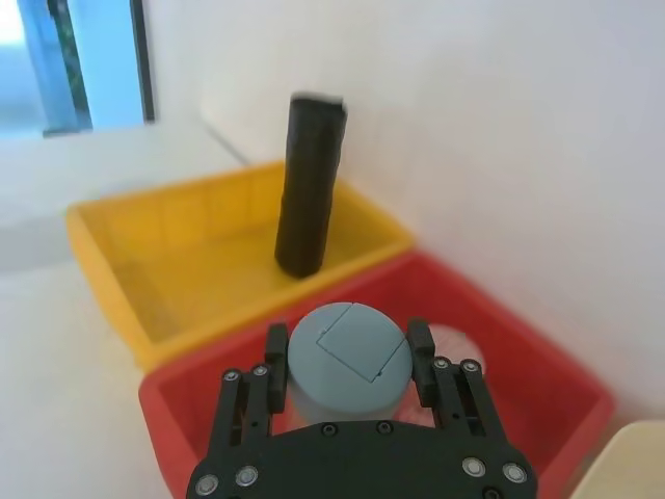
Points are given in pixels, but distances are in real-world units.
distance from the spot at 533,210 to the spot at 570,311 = 7.4cm
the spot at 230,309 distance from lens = 35.0cm
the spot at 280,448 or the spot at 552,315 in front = the spot at 280,448
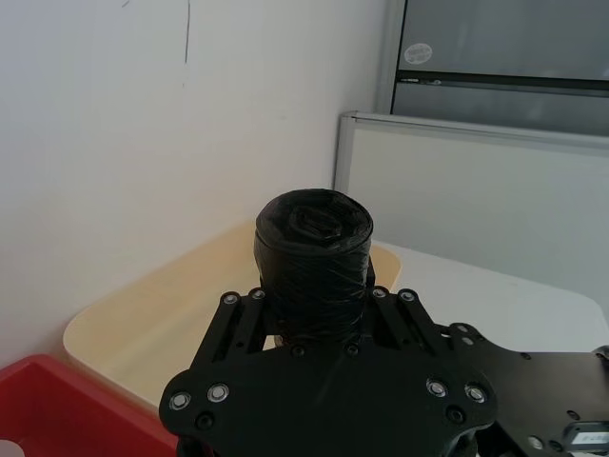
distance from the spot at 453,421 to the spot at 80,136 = 35.4cm
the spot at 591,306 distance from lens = 65.8cm
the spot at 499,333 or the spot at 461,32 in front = the spot at 499,333
